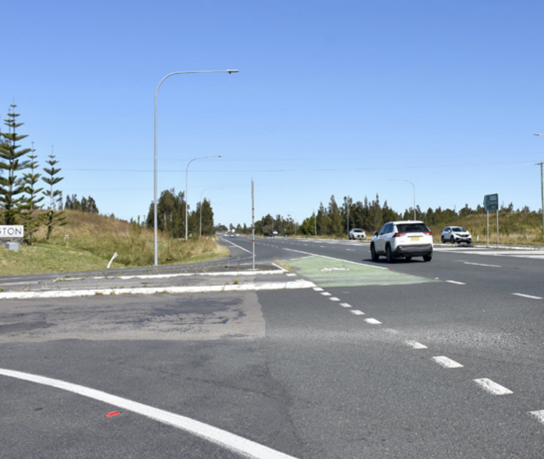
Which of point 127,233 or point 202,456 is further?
point 127,233

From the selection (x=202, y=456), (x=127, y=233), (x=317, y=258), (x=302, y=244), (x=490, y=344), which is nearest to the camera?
(x=202, y=456)

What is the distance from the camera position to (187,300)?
40.0 feet

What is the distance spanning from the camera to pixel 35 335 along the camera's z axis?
318 inches

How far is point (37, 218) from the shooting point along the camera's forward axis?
4831cm

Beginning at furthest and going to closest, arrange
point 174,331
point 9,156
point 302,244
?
point 302,244 → point 9,156 → point 174,331

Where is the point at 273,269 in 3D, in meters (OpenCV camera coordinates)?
(0.06, 1.40, 19.47)

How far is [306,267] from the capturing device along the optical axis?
74.5 ft

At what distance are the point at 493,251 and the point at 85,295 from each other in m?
27.3

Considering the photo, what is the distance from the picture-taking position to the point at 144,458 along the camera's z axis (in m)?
3.55

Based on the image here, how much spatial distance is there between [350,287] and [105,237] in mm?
36895

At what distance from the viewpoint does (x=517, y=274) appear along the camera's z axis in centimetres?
1656

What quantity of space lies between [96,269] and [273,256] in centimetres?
1080

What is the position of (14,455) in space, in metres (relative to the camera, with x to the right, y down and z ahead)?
(-1.65, 1.45, 3.61)

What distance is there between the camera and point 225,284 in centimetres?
1457

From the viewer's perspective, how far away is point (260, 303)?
11.5 meters

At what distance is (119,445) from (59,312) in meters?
7.20

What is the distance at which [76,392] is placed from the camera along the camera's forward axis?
16.6 feet

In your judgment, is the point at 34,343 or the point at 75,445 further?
the point at 34,343

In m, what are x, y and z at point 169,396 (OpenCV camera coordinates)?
(-0.89, 1.46, 4.91)

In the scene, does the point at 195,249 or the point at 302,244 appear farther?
the point at 302,244

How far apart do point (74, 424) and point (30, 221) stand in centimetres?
4455

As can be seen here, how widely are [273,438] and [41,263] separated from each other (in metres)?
36.0
